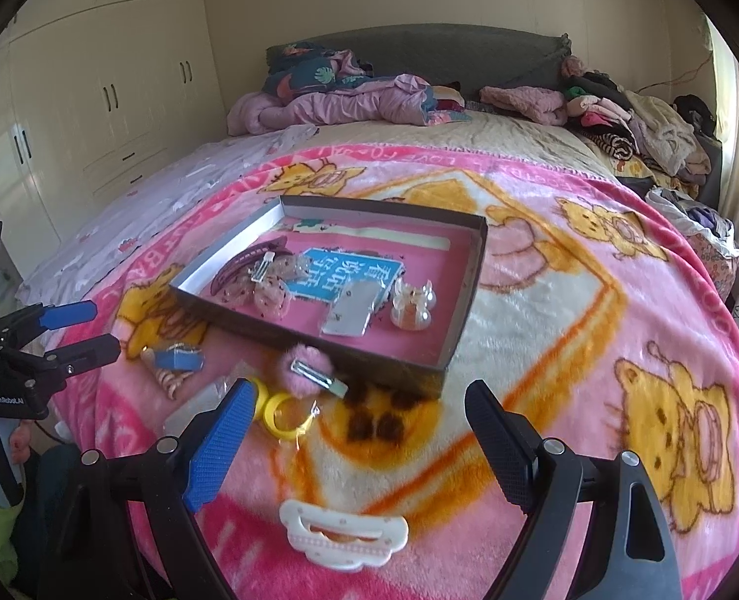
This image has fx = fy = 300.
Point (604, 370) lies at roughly 19.7 cm from the camera.
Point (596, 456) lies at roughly 14.8 cm from the camera.
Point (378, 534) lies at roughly 12.8 cm from the camera.
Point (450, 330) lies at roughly 25.5 cm from the camera.
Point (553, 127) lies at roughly 108.2 cm from the camera.
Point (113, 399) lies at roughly 21.3 cm from the camera.
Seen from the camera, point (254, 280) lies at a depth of 29.0 cm.
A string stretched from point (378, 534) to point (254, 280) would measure 25.2 cm.
